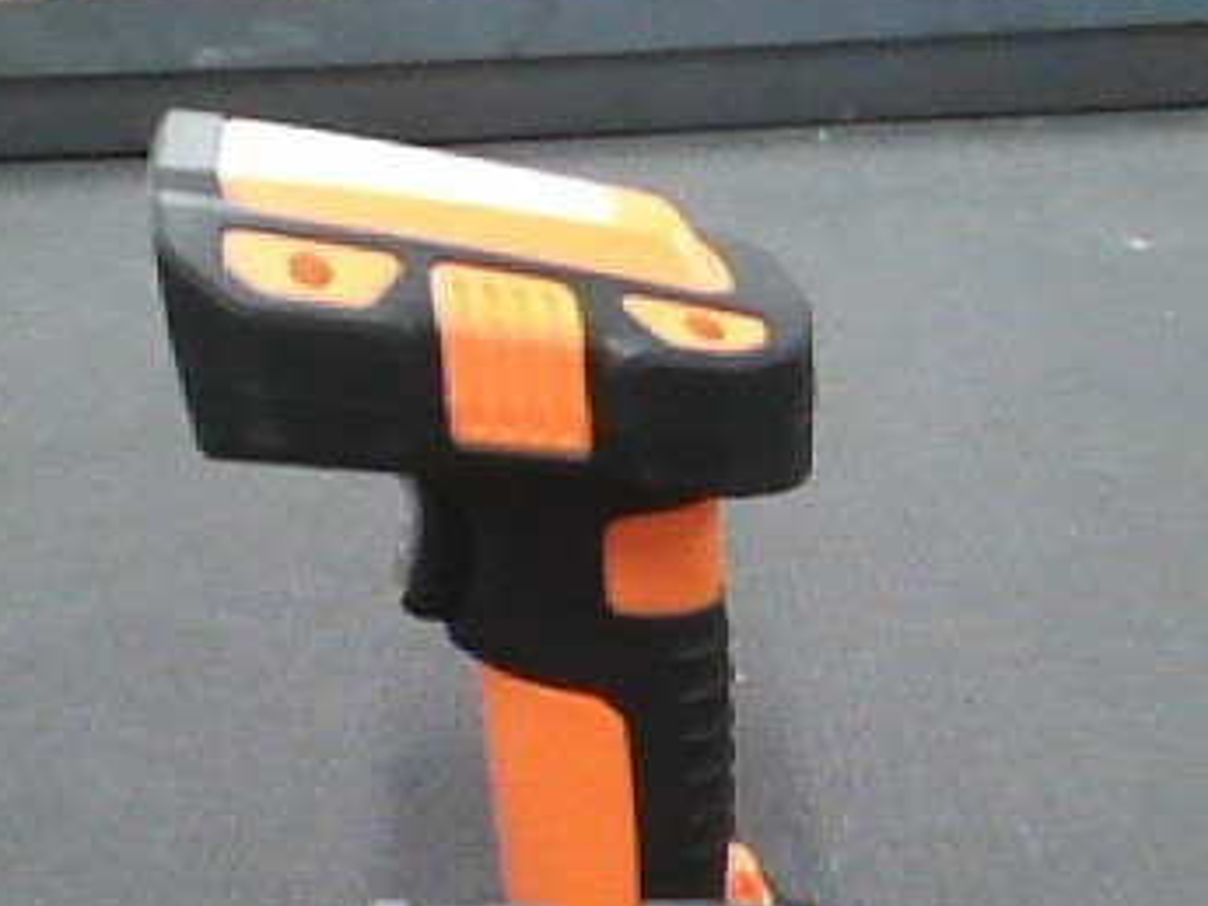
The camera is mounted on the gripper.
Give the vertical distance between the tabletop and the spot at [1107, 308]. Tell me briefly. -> Its height is 0.0 centimetres.
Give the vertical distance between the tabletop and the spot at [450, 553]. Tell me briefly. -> It's 11.9 centimetres up.
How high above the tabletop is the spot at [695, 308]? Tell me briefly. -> Its height is 16.1 centimetres.
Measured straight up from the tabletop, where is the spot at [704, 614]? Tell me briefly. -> It's 10.2 centimetres up.
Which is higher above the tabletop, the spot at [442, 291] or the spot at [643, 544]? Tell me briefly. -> The spot at [442, 291] is higher.
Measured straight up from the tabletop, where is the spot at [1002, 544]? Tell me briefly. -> It's 0.0 centimetres up.
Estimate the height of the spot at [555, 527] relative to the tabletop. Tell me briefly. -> It's 12.5 centimetres up.
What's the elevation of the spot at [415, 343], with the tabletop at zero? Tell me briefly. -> It's 16.6 centimetres up.
